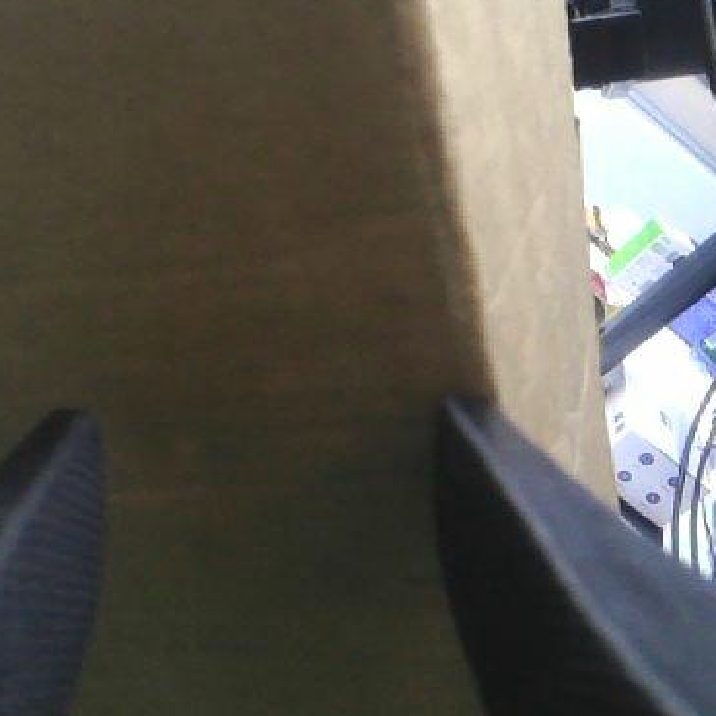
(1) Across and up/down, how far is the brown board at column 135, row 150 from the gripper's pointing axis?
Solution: 1.6 cm left, 4.0 cm up
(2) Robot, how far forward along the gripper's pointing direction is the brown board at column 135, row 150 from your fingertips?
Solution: around 0.7 cm
